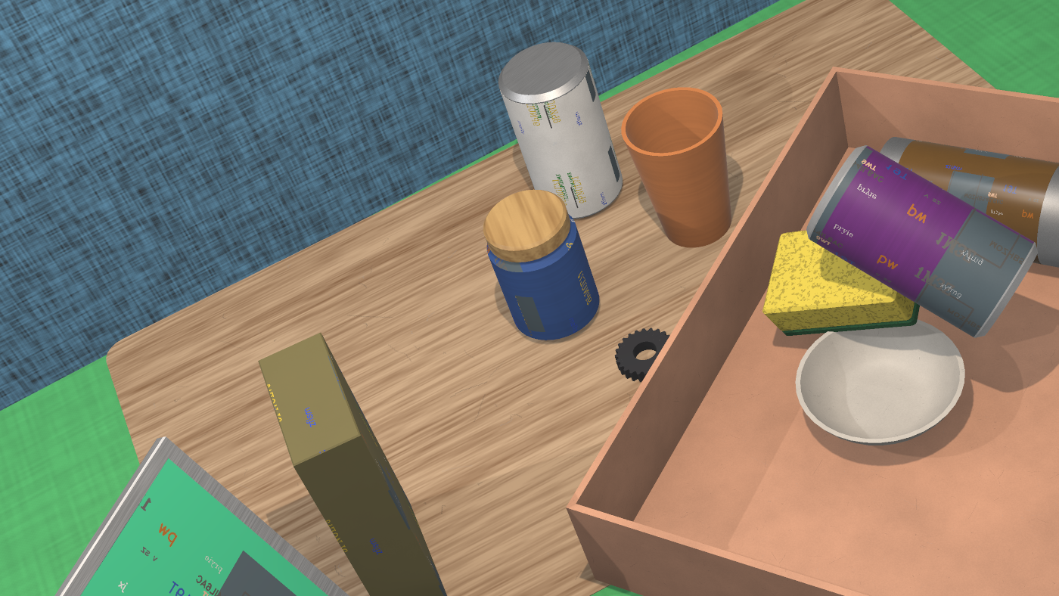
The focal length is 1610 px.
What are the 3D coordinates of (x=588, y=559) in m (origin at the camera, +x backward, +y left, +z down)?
(-0.963, -0.035, 0.157)

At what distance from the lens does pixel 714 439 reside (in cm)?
102.5

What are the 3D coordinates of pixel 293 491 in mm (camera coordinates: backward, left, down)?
(-1092, 161, 131)

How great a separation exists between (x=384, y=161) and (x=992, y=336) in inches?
26.99

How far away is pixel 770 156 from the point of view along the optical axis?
119.8 cm

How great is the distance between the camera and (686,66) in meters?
1.296

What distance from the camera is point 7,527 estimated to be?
44.85 inches

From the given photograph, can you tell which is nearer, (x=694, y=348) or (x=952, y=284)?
(x=952, y=284)

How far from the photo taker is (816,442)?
1.003m

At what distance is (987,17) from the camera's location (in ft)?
4.078

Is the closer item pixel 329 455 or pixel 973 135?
pixel 329 455

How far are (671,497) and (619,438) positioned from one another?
0.231 feet

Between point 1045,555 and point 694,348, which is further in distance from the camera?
point 694,348

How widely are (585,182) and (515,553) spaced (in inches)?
11.84

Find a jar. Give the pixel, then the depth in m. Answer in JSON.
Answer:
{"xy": [541, 265], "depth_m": 1.069}

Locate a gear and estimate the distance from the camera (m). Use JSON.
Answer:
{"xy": [635, 348], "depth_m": 1.091}

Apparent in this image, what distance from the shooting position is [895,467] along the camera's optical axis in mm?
975

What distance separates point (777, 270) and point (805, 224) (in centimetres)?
10.8

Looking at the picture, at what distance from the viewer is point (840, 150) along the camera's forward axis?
1.166 m
